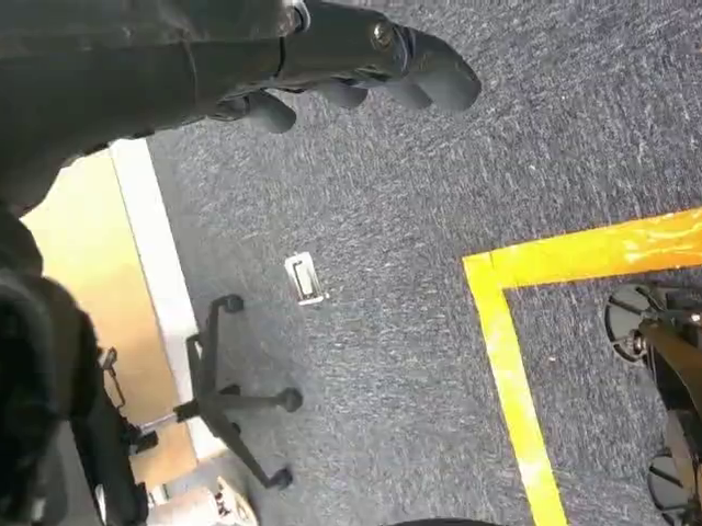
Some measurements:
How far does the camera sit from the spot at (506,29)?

It's about 0.426 meters away.

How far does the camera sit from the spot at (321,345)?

It's about 0.603 meters away.

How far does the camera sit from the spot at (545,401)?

It's about 0.412 meters away.

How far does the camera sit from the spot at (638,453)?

It's about 0.363 meters away.

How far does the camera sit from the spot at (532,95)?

It's about 0.412 meters away.

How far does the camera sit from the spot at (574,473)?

It's about 0.397 meters away.

